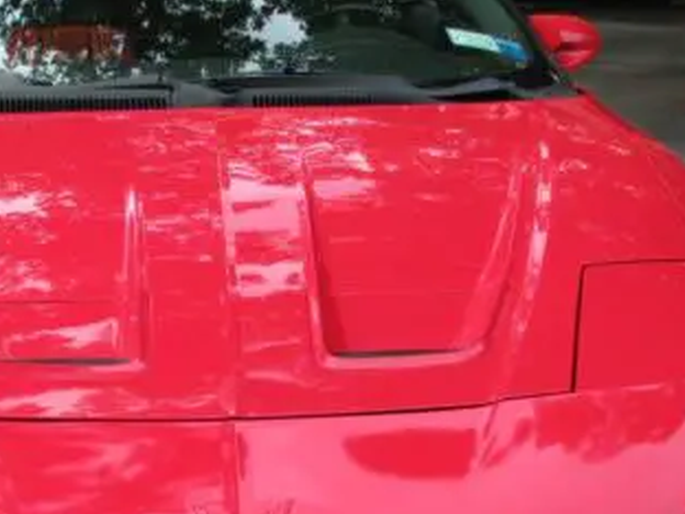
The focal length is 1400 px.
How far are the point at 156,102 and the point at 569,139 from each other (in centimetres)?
81

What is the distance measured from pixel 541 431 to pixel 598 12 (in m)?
12.0

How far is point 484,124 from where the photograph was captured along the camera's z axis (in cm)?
277

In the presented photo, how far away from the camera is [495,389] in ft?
6.39

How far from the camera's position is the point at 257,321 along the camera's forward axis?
2.04 m

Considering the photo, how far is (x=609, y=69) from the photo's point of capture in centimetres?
996

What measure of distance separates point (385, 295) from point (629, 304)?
0.37 meters

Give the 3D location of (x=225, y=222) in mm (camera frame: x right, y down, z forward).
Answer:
(-192, -56, 2290)

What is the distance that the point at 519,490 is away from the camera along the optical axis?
180 centimetres

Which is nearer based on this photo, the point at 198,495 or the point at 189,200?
the point at 198,495

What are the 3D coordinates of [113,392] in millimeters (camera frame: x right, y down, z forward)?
(-314, 185, 1895)

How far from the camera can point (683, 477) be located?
188cm

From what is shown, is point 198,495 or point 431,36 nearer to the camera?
point 198,495

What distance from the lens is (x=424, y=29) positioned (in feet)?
10.3

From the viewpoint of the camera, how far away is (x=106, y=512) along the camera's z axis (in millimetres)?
1724

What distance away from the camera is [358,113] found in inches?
110

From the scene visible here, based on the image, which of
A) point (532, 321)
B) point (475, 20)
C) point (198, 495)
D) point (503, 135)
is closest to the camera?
point (198, 495)

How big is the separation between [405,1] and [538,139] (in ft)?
2.14

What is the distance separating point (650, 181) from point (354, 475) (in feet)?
3.44

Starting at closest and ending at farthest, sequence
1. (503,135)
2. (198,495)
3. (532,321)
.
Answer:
(198,495), (532,321), (503,135)

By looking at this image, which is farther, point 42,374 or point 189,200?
point 189,200

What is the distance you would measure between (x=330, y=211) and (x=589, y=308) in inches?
18.4

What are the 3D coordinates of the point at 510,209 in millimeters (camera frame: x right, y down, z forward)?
(279, -78, 2375)
